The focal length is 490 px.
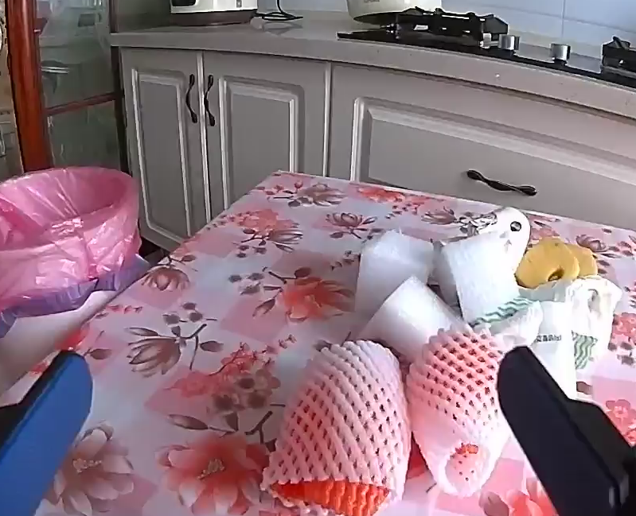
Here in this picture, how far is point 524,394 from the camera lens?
10.0cm

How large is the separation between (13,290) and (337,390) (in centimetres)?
33.4

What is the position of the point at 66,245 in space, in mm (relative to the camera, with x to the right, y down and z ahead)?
(-238, -9, 423)

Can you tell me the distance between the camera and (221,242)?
0.586 metres

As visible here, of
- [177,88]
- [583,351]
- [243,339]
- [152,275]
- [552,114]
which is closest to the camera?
[583,351]

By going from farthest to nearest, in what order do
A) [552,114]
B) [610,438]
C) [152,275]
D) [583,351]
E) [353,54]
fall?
1. [353,54]
2. [552,114]
3. [152,275]
4. [583,351]
5. [610,438]

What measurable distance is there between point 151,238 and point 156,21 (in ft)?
2.559

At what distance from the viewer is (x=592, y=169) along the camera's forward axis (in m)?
0.699

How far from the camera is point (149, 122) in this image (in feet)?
4.371

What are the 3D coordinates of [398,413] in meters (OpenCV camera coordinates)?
(0.049, 0.094, 0.284)

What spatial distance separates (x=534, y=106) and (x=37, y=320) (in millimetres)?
757

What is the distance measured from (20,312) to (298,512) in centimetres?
33.3

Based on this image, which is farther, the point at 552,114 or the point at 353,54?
the point at 353,54

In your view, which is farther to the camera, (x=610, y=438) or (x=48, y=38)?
(x=48, y=38)

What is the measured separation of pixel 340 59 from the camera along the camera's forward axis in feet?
2.838

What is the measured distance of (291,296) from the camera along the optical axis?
1.604 ft

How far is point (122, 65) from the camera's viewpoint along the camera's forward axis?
1311 millimetres

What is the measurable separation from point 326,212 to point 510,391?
1.857ft

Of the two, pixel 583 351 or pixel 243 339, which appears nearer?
pixel 583 351

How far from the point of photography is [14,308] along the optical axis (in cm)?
42.1

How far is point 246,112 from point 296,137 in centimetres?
15.2

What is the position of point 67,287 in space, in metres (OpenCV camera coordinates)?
(-0.246, 0.033, 0.439)

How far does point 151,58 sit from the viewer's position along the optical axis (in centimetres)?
121.2
